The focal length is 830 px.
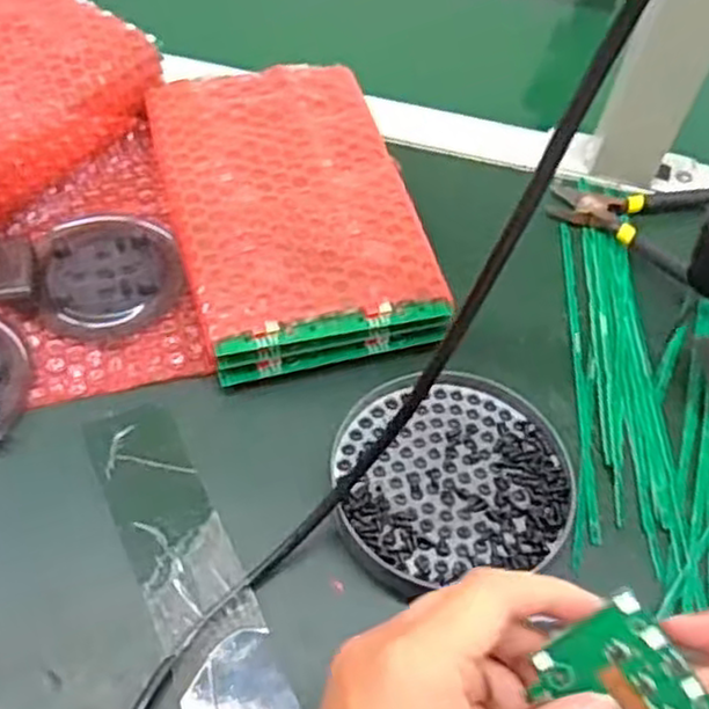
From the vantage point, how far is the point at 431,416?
42.1cm

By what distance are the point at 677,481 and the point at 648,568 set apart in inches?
2.07

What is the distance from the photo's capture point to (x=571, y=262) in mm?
506

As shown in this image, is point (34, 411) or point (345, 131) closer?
point (34, 411)

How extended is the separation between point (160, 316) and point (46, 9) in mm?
222

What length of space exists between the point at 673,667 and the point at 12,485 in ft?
0.973

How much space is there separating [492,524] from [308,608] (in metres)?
0.094

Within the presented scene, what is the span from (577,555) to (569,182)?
0.265m

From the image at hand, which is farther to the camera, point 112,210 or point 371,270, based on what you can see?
point 112,210

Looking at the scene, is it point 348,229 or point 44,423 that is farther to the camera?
point 348,229

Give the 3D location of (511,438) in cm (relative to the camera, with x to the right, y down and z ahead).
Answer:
(7.9, 4.2, 41.8)

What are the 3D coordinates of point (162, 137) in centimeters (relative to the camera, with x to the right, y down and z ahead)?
(-11.4, -13.0, 49.2)

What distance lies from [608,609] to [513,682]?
0.148 feet

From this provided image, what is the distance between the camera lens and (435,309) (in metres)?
0.440

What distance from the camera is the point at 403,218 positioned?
46.6 centimetres

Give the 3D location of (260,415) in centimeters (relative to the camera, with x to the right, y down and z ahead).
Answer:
(-4.8, 3.1, 42.2)

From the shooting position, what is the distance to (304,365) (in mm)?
434

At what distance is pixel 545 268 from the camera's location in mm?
501

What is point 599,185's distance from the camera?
553 millimetres

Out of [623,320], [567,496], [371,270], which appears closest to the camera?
[567,496]

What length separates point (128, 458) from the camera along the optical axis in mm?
402

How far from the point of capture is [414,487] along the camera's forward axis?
15.64 inches

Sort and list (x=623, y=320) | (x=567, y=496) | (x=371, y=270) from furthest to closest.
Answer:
(x=623, y=320) > (x=371, y=270) > (x=567, y=496)
